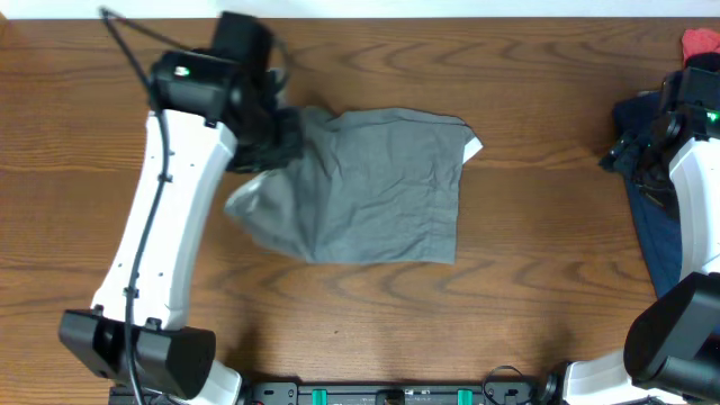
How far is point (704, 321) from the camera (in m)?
0.43
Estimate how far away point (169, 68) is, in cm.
45.1
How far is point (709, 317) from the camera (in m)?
0.42
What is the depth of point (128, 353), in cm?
45.2
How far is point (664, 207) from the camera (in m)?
0.71
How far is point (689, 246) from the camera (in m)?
0.49
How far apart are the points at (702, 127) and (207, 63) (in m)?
0.50
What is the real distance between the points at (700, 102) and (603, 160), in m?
0.17
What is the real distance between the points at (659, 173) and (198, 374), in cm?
58.9
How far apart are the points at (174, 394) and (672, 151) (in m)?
0.57
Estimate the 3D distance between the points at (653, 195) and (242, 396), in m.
0.63
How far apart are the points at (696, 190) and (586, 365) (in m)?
0.27
